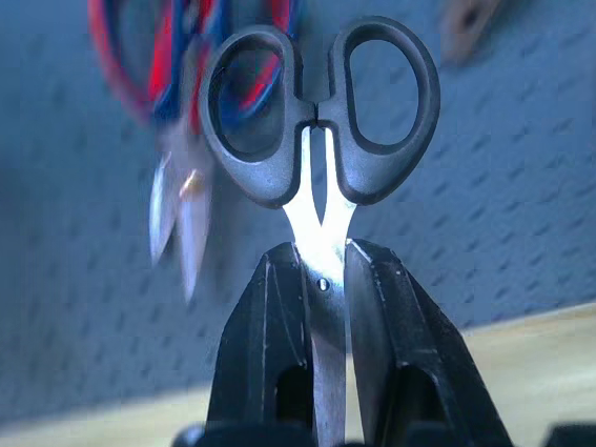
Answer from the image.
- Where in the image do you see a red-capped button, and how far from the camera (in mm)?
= not found
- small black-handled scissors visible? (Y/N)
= Y
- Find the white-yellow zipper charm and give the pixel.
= not in view
